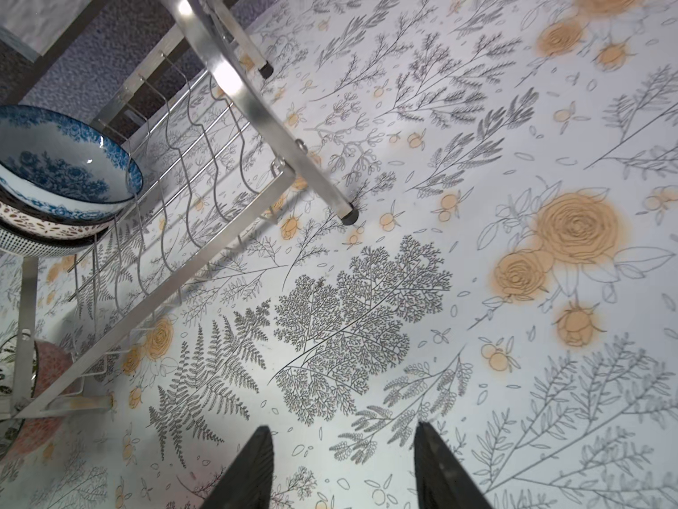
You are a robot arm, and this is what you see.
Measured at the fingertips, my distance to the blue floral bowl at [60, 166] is 0.400 metres.
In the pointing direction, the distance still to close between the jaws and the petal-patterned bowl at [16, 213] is 0.184 metres.
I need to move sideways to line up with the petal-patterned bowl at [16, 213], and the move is 0.279 metres to the left.
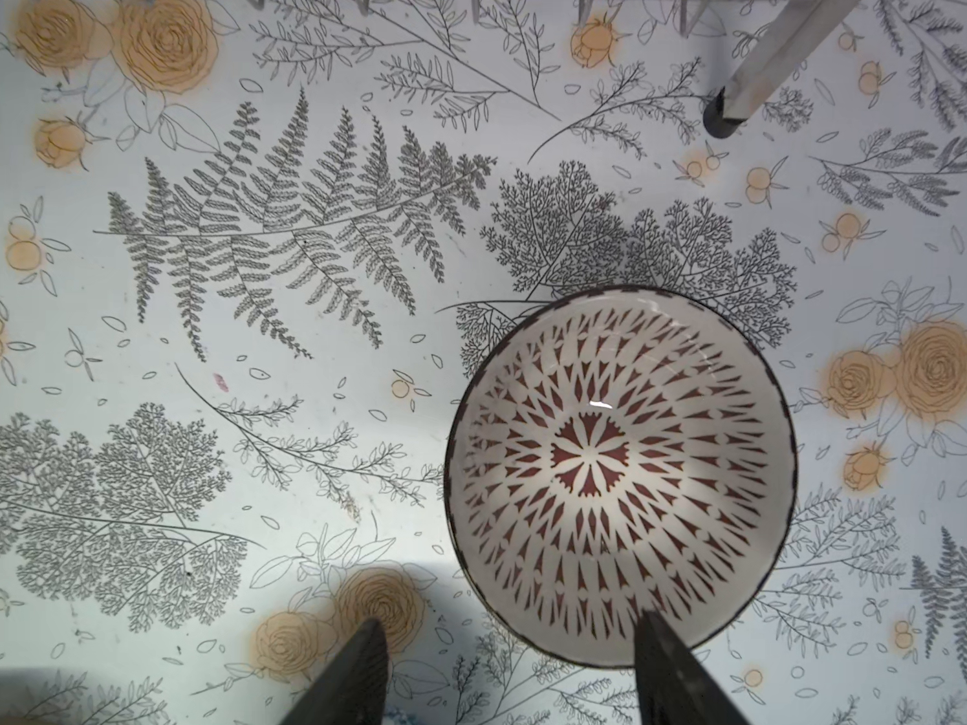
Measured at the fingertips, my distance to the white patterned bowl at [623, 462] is 0.104 metres.
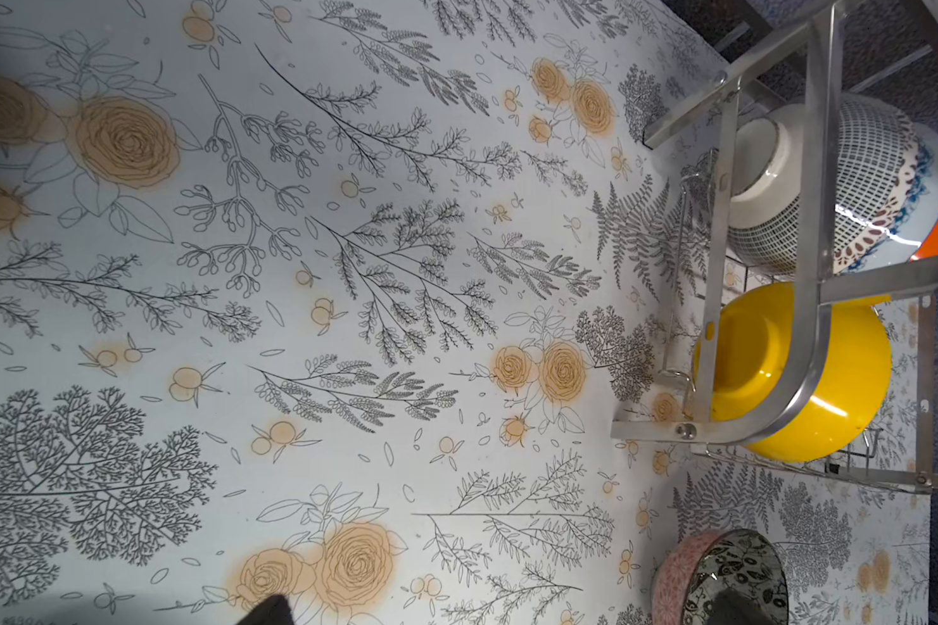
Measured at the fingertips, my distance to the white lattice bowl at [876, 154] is 0.313 metres.
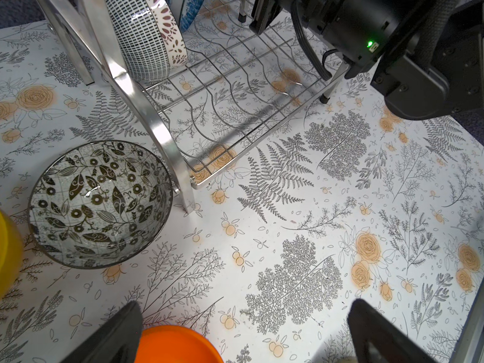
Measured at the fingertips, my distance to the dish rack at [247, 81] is 0.363 metres.
